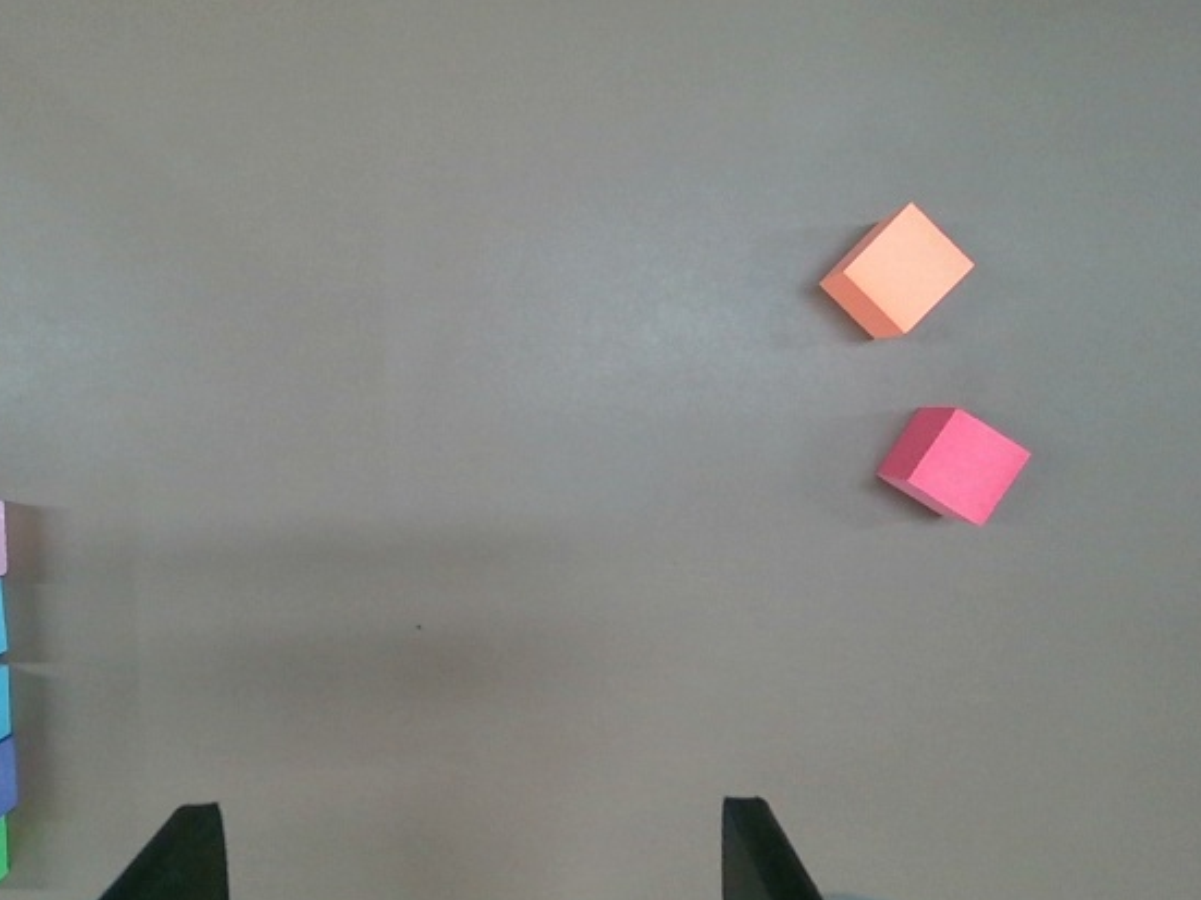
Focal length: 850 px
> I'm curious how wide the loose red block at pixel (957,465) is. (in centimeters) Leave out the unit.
8.2
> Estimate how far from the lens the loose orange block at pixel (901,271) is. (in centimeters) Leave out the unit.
55.2
